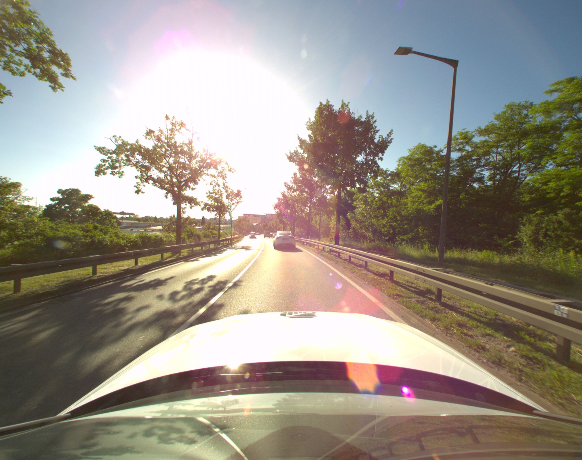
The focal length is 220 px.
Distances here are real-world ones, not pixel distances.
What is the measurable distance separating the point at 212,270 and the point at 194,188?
25.2ft

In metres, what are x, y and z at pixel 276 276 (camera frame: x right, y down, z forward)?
(-0.62, 1.59, 7.30)

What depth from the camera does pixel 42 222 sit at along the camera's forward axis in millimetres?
10107

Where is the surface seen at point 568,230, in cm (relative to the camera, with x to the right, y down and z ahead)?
(1454, 8, 1158)

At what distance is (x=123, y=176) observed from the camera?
42.1ft

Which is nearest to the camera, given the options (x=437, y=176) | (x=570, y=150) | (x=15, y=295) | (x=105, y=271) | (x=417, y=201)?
(x=15, y=295)

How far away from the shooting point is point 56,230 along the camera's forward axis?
35.3 ft

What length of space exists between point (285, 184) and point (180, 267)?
1871 cm

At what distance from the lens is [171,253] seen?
13737mm

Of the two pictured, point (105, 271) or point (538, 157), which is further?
point (538, 157)

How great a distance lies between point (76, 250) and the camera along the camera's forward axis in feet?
33.8

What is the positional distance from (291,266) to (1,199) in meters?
13.2

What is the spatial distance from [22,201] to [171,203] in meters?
5.89

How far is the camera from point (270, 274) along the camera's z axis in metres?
7.77

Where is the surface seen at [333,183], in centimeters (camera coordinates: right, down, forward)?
(257, -300, 1466)

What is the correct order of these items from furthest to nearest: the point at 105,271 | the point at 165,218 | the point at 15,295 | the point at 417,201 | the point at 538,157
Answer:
the point at 165,218, the point at 417,201, the point at 538,157, the point at 105,271, the point at 15,295

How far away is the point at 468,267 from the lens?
8.83 meters

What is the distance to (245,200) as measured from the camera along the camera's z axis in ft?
127

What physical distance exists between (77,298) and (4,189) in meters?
9.43

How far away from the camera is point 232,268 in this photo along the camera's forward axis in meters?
9.00

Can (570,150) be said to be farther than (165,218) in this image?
No

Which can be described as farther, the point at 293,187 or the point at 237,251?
the point at 293,187

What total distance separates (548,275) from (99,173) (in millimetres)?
19827
